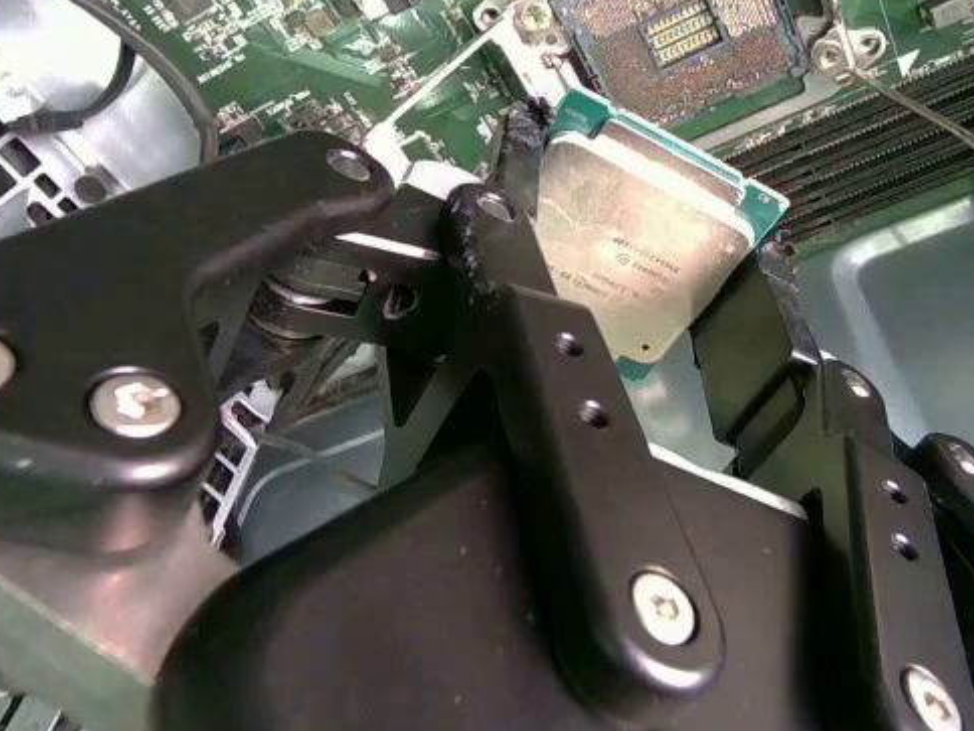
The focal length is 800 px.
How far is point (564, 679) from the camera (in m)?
0.062
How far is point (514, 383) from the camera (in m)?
0.084
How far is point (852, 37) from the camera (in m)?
0.227
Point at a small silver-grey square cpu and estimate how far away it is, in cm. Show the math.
Location: (648, 234)
Edges: (544, 141), (716, 293)
Span in the image = √((716 − 544)² + (293 − 141)²) = 230 px
True span ≈ 4.4 cm
Distance = focal length × true span ÷ span in the image = 800 × 4.4 ÷ 230 = 15.3 cm
